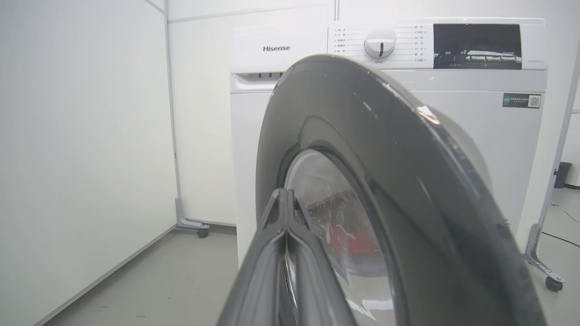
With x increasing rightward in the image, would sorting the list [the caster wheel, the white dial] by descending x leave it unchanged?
No.
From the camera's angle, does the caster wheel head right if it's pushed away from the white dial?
No.
